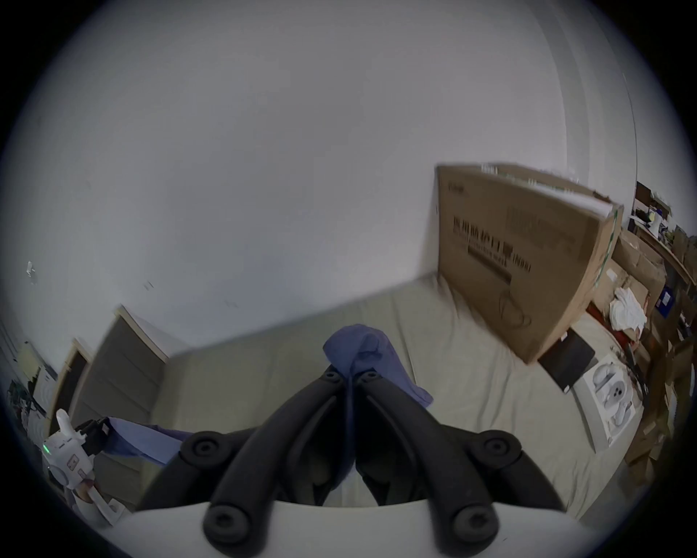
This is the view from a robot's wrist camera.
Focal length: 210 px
deeper of the point at (x=491, y=314) and the point at (x=179, y=328) ... the point at (x=179, y=328)
the point at (x=227, y=193) camera depth ... 54 centimetres
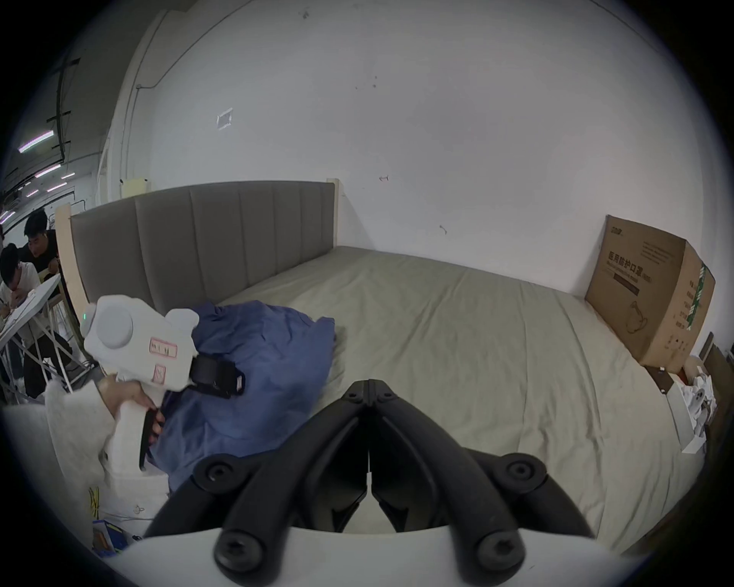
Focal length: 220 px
deeper of the point at (x=441, y=262) and the point at (x=267, y=322) ... the point at (x=441, y=262)
the point at (x=403, y=334) camera depth ... 49 centimetres
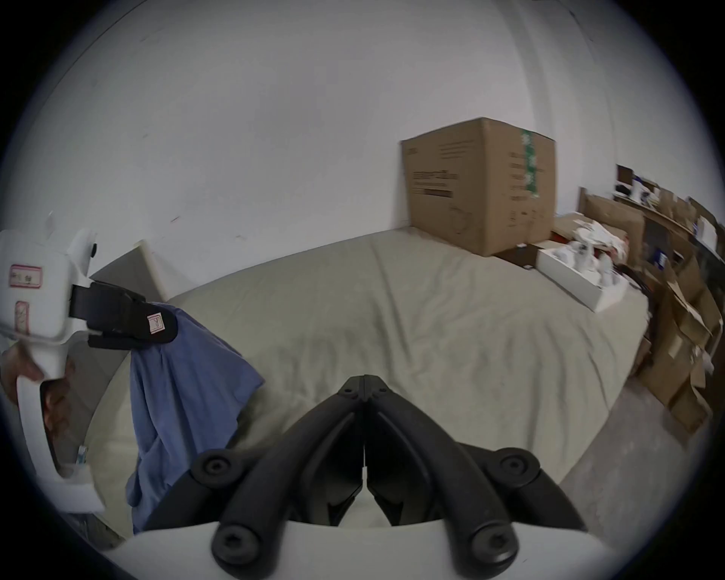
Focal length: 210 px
deeper of the point at (x=276, y=336) and the point at (x=422, y=192) ... the point at (x=422, y=192)
the point at (x=479, y=457) camera depth ... 5 centimetres
